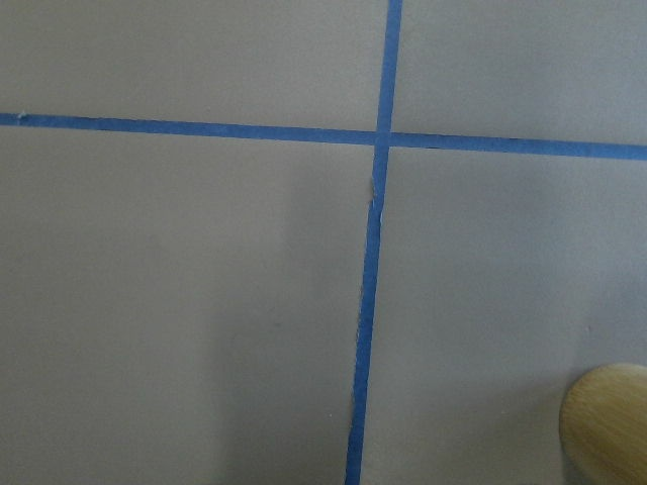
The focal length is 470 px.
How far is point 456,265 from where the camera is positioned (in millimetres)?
322

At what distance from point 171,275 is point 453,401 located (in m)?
0.22

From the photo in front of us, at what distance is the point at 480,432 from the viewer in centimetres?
31.1

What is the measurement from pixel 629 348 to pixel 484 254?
0.11 meters

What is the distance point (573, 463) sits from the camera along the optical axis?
302 millimetres

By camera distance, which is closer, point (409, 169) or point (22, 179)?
point (409, 169)

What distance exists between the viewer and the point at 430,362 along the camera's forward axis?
318 mm

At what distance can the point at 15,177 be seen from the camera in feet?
1.20

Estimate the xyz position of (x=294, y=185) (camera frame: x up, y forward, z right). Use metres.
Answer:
(0.040, 0.340, -0.022)

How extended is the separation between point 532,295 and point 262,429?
0.680 ft

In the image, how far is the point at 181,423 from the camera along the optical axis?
33.5 centimetres

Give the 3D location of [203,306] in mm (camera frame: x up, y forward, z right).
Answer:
(-48, 341, -88)

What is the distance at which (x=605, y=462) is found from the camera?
9.64 inches

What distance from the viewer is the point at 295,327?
0.33 m

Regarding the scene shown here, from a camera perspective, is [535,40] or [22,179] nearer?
[535,40]

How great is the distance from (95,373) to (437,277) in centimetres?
25.9

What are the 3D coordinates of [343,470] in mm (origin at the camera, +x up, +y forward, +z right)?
(-157, 319, 13)

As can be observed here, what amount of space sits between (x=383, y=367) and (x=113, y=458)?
0.680ft

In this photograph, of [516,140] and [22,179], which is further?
[22,179]

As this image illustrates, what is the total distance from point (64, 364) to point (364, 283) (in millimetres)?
233

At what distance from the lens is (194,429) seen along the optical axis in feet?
1.10
